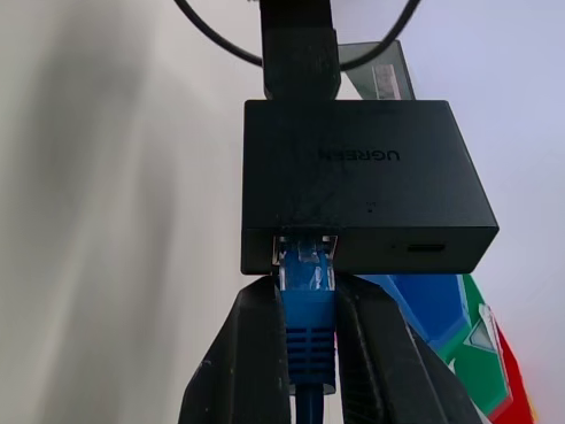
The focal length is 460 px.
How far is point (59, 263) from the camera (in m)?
0.18
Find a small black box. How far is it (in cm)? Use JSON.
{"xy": [371, 174], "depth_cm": 10.5}
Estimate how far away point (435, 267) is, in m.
0.11
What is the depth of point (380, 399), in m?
0.06
